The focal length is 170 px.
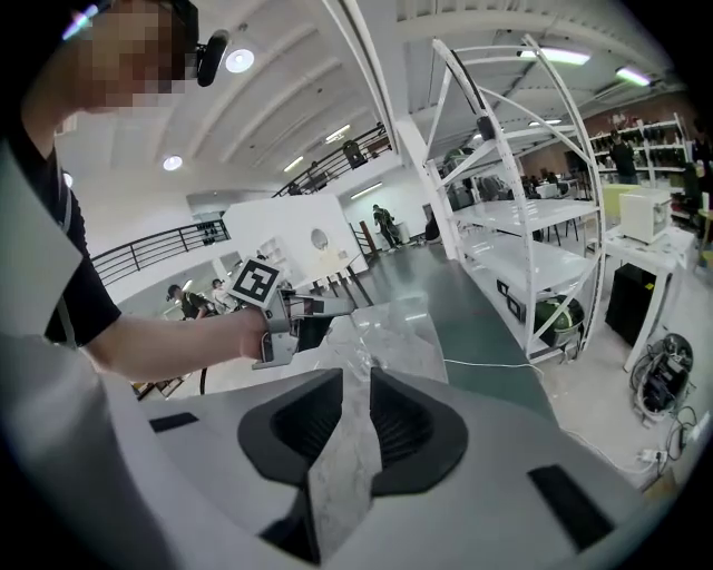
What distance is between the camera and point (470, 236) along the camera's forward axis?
2.018m

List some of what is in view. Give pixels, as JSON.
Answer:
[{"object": "white metal shelving rack", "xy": [534, 266]}]

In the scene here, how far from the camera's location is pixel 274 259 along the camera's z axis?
4.379 metres

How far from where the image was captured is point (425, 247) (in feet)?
12.982

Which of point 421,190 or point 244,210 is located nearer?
point 244,210

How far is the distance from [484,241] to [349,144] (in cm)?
474.6

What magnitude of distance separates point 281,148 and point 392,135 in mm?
5567

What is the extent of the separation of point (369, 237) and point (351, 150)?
2.728m

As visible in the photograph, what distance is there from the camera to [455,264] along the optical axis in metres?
2.300

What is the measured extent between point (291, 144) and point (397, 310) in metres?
8.504

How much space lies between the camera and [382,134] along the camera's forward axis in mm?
3948

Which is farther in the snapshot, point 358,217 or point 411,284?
point 358,217

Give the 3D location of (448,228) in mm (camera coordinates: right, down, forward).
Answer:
(1358, -872, 2284)

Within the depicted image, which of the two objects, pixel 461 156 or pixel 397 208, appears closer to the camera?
pixel 461 156

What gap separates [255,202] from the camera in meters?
3.903

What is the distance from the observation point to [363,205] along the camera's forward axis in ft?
18.045

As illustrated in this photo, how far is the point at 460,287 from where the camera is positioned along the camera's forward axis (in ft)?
5.571

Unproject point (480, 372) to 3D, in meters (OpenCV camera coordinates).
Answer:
(0.707, 0.496, 0.783)
